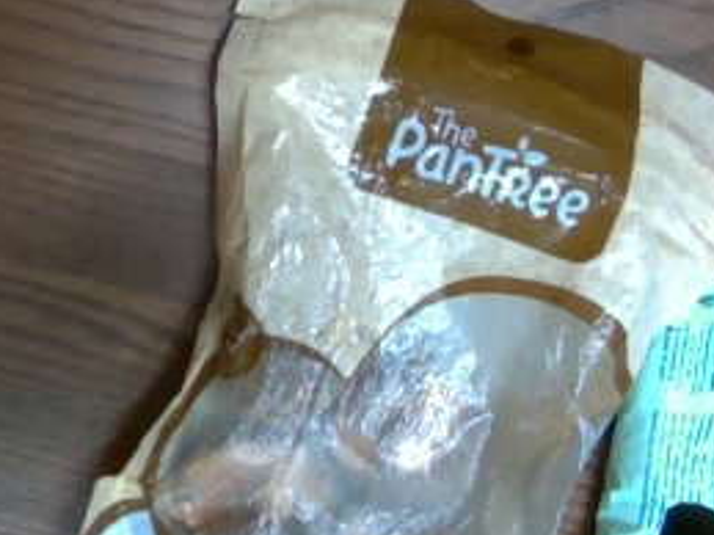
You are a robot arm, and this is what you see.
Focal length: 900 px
farther target (point <315, 70>, point <651, 359>): point <651, 359>
dist point <274, 271> to point <252, 517> (centimeters): 6.9
point <12, 221> camera depth (centimeters): 24.8
point <274, 271> depth estimate (centimeters): 23.6
depth at point <119, 158> (centimeters): 25.2
point <252, 517> depth (centimeters): 24.8
